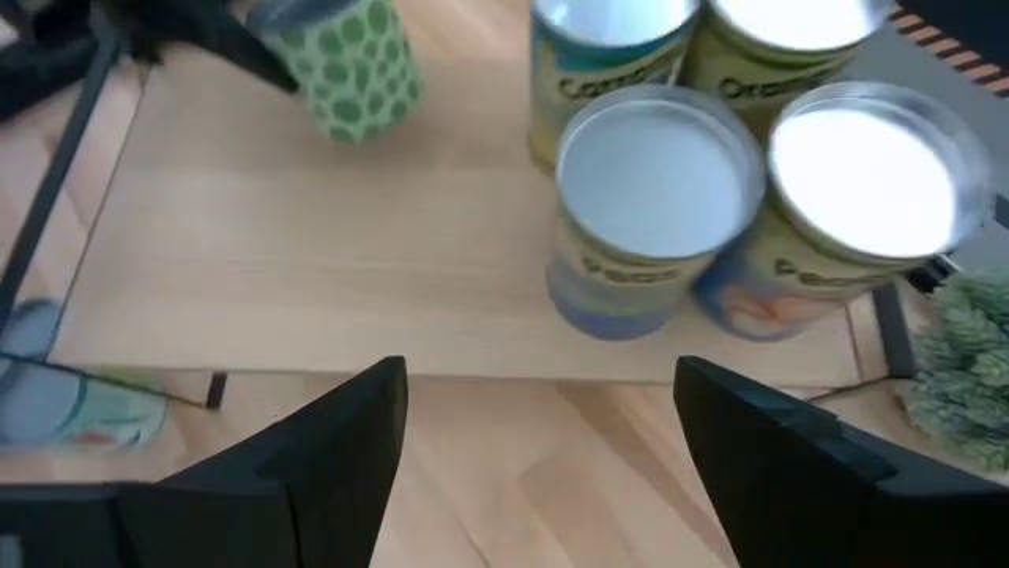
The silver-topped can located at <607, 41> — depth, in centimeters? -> 19.4 centimeters
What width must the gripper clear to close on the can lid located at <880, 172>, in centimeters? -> 7.0 centimeters
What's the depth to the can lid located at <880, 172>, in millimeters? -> 172 millimeters
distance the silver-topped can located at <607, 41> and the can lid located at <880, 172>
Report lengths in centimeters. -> 10.6 centimeters
